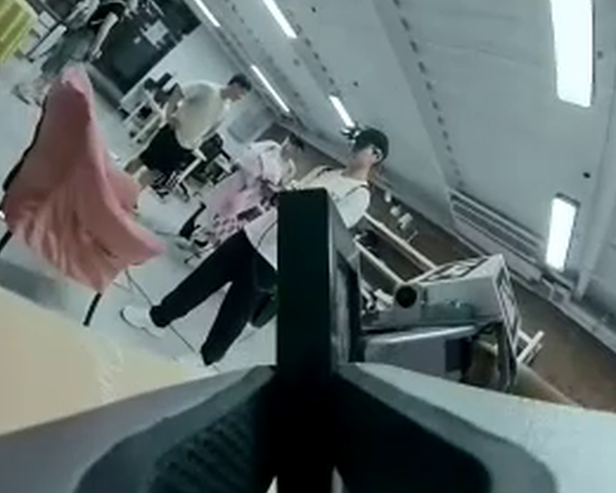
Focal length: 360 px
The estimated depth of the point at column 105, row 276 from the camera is 139.8 centimeters.
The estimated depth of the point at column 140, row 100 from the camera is 447.5 centimeters.
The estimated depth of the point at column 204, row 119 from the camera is 296.9 centimeters.
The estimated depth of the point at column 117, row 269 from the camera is 140.9 centimeters.
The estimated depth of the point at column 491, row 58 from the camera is 225.6 centimeters.
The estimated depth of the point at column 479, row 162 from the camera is 364.5 centimeters.
